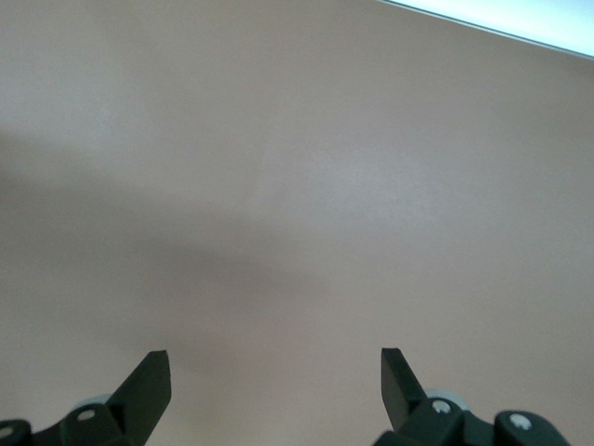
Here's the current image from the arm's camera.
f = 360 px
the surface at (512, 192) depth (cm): 56.9
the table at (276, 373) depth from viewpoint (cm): 61.2
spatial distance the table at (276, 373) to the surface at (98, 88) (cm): 56.3
